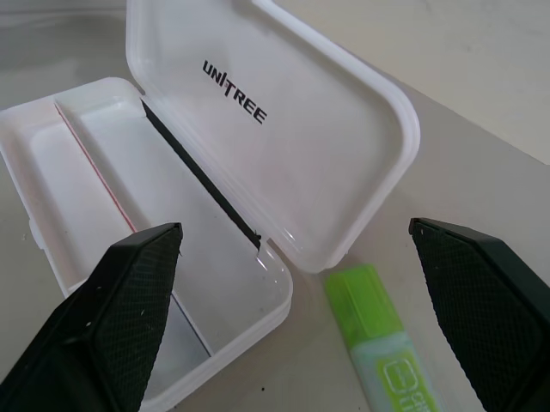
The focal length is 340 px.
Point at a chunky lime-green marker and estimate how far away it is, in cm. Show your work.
Pixel: (394, 379)
Opposite edges: (352, 358), (406, 334)
Size in the image = sqrt((406 - 352)^2 + (358 - 334)^2) = 59 px
Actual size ≈ 2.6 cm
Depth = focal length * actual size / size in the image = 340 * 2.6 / 59 = 15.0 cm
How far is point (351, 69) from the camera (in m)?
0.111
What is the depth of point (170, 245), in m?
0.093
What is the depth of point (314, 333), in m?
0.160
